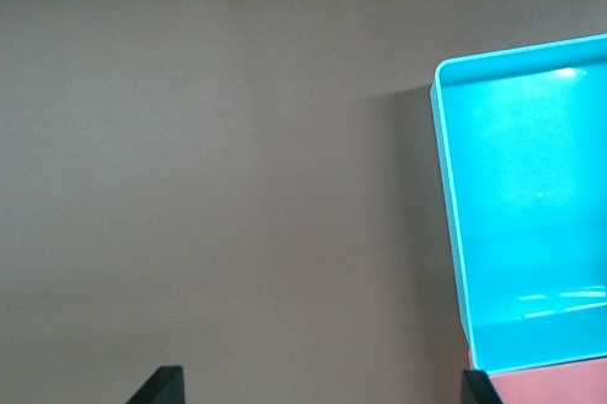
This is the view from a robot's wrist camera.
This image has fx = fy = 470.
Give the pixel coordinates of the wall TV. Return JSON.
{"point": null}
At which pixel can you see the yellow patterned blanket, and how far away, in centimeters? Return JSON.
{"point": null, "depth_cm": null}
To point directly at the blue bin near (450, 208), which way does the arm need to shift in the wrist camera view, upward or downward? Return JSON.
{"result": "up"}
